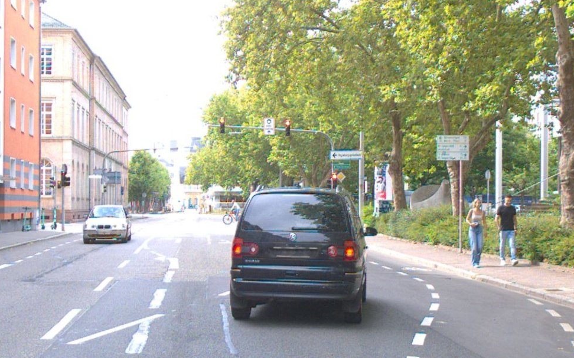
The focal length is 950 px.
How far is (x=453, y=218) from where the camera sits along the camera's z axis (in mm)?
33595

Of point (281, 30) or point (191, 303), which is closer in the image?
point (191, 303)

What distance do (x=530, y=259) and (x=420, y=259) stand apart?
421 centimetres

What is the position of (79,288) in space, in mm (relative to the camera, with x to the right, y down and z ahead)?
(-3769, 1898, 17112)

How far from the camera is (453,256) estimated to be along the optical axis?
27.8 metres

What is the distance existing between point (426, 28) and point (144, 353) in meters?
22.9

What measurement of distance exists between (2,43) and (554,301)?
32395 mm

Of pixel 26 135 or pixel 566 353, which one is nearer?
pixel 566 353

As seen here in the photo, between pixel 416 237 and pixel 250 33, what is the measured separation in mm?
12970

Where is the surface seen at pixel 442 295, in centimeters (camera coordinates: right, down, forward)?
(270, 194, 1679)

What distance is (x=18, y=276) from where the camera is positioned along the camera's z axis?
2052 cm

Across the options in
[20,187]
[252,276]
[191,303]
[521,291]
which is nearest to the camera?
[252,276]

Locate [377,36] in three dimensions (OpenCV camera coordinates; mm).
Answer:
(3877, -5882, 41542)

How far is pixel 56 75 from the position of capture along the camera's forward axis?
6955cm

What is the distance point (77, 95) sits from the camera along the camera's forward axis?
73677 millimetres

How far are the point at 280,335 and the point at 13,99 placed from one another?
37.0 metres

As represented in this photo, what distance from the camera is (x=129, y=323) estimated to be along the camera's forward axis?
1218 cm

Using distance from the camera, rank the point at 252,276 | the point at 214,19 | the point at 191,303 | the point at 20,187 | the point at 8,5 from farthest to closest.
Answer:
the point at 20,187, the point at 8,5, the point at 214,19, the point at 191,303, the point at 252,276

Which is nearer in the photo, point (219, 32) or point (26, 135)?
point (219, 32)

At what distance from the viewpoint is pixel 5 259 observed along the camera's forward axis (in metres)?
26.6

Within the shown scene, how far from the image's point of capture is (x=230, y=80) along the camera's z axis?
44002mm

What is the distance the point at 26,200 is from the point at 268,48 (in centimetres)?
1661

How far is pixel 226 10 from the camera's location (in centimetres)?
3908
